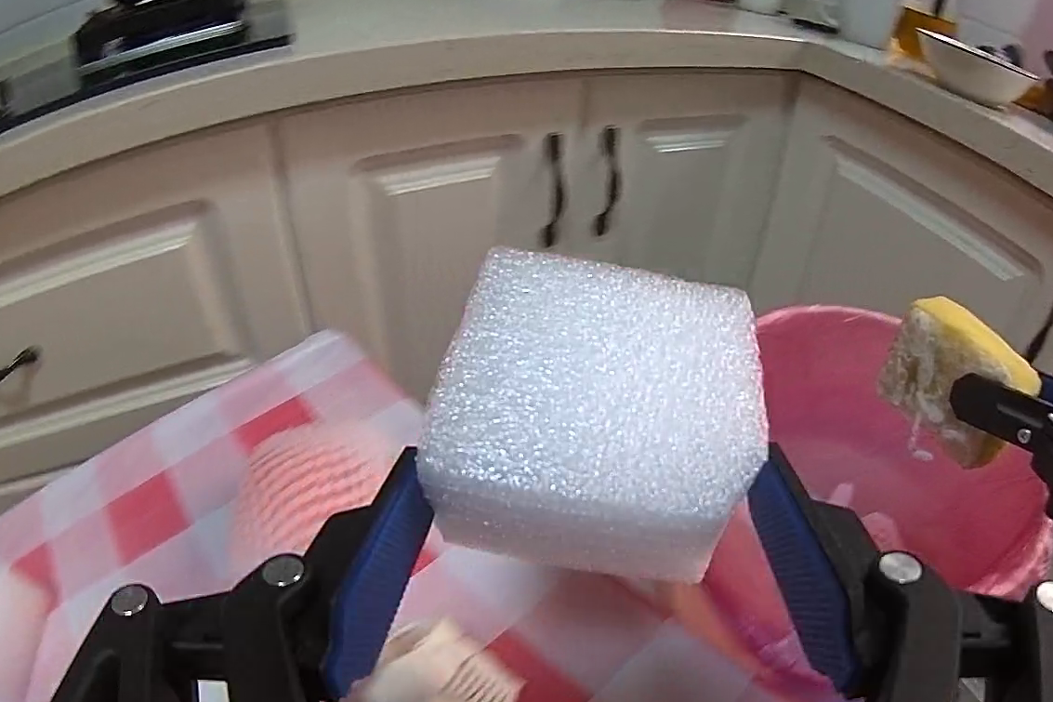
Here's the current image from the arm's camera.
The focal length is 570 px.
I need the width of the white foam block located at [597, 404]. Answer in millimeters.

68

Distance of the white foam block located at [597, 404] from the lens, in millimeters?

112

